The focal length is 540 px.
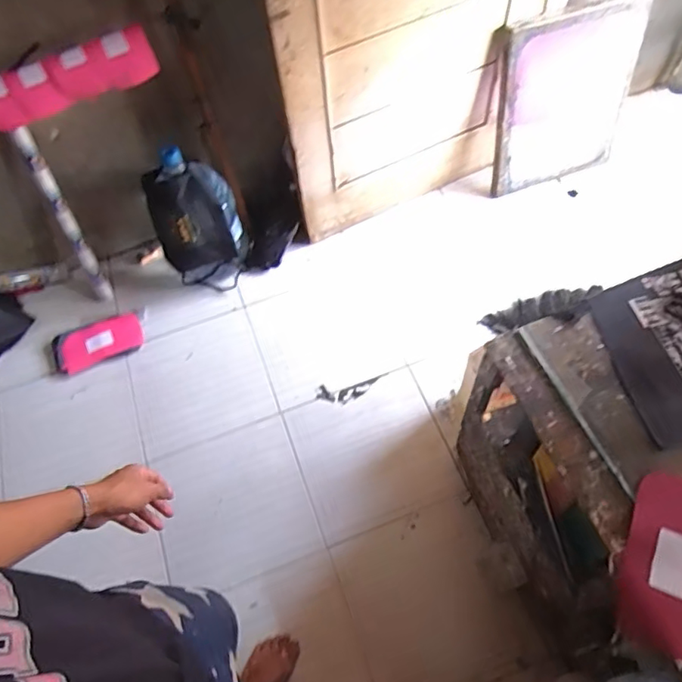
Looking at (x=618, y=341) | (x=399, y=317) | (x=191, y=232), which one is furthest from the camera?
(x=399, y=317)

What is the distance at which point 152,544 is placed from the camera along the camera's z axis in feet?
4.409

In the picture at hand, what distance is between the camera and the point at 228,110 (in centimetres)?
149.4

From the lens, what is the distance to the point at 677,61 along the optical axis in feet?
6.565

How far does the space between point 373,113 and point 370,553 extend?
1.199 meters

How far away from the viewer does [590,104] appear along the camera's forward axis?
5.544ft

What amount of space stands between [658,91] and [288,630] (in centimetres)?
231.0

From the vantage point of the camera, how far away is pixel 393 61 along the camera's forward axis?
1433 mm

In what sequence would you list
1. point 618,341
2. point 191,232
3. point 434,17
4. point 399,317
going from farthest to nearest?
point 399,317 → point 191,232 → point 434,17 → point 618,341

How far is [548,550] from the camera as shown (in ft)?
3.337

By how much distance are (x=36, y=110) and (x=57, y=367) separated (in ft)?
2.550

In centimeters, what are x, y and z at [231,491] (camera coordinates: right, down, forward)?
(-29.3, 40.4, 144.6)

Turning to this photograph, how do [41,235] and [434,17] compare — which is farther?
[41,235]

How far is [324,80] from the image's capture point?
1.364 m

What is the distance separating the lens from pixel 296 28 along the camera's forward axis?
47.70 inches

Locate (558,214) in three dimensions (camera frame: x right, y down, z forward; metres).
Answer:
(0.776, -0.452, 1.926)

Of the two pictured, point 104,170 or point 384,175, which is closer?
point 104,170

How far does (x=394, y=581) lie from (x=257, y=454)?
19.17 inches

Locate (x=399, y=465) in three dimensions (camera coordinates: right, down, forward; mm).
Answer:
(160, 340, 1473)

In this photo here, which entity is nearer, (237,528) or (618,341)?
(618,341)

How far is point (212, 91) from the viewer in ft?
4.704

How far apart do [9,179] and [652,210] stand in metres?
2.164

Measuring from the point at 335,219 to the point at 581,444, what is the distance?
119.8cm
